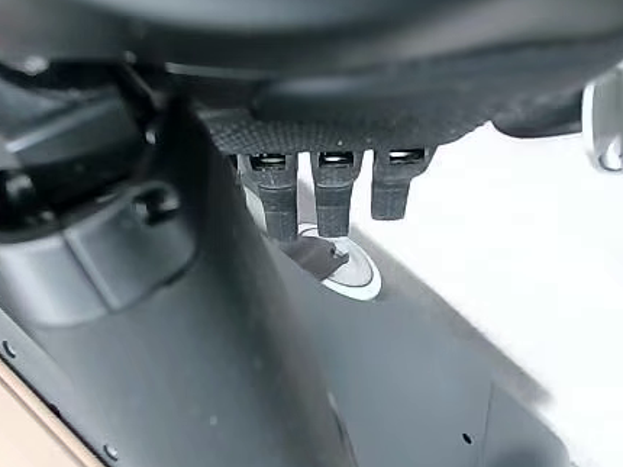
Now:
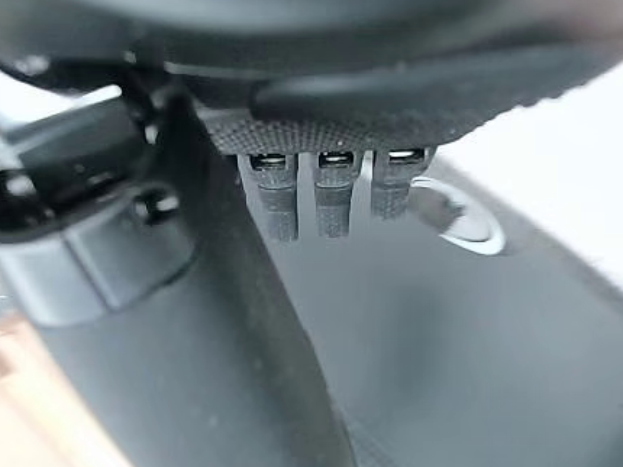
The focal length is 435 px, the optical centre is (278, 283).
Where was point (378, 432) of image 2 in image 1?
out of view
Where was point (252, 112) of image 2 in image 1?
on the gripper
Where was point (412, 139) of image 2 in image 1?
on the gripper
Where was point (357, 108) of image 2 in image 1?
on the gripper
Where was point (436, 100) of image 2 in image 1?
on the gripper
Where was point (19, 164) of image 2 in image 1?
on the gripper
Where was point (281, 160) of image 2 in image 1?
on the gripper
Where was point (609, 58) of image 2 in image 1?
on the gripper
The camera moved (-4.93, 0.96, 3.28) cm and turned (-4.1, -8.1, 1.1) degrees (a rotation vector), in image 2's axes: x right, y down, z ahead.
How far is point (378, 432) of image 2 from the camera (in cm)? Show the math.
Same point in image 1: out of view, so can't triangulate
Estimated depth ≈ 26.7 cm
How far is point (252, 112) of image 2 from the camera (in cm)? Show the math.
Same point in image 1: it moves with the camera, so can't triangulate
Estimated depth ≈ 6.2 cm
